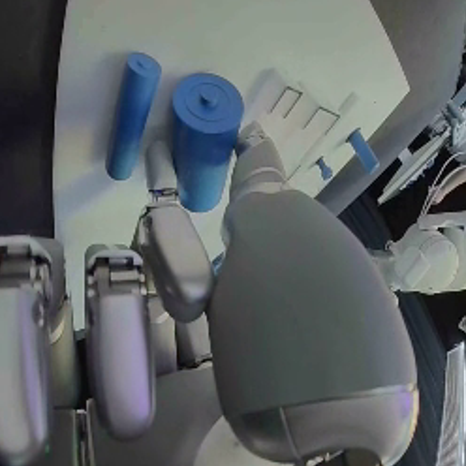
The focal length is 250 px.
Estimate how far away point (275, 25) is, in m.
0.113
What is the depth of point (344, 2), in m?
0.119
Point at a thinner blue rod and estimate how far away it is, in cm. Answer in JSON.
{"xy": [130, 113], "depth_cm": 9.7}
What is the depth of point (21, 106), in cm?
8.1
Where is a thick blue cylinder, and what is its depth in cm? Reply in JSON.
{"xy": [205, 139], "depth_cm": 10.5}
